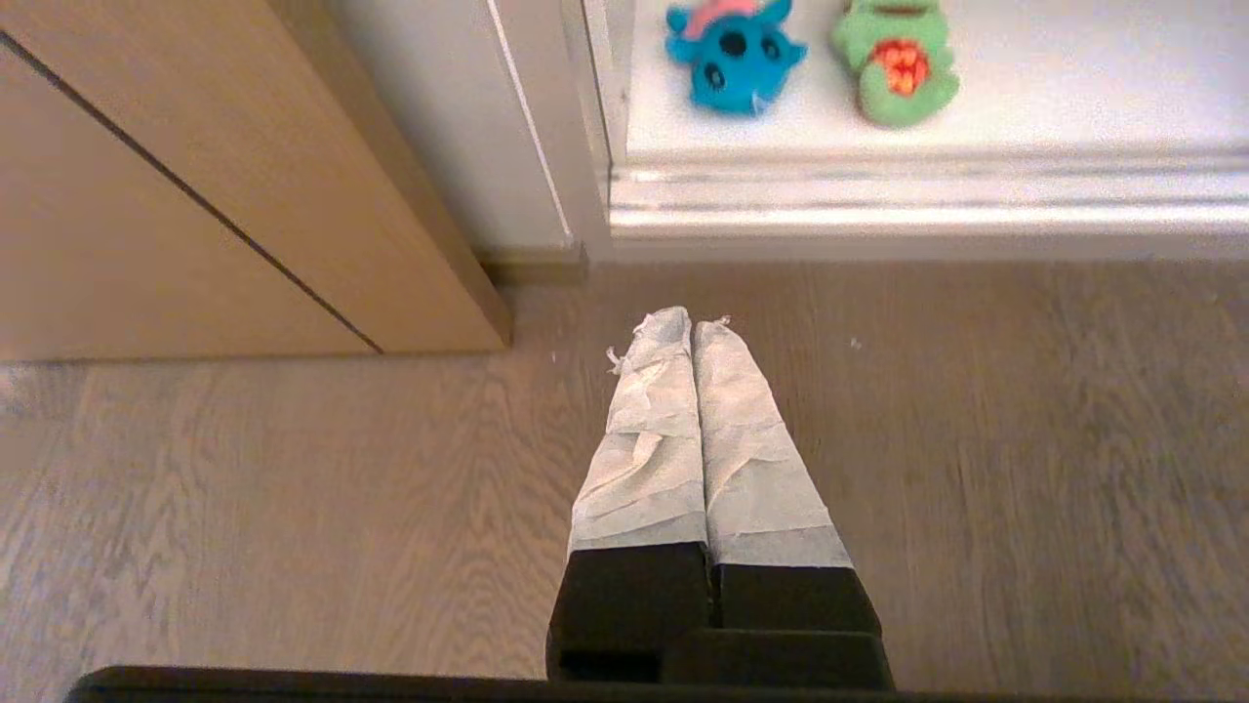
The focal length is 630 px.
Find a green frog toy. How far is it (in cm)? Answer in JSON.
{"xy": [891, 32], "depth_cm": 73.6}
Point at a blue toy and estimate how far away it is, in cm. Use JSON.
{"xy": [744, 55], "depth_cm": 74.2}
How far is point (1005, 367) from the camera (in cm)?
74.6
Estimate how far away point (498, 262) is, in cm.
80.0
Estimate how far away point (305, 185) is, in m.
0.47
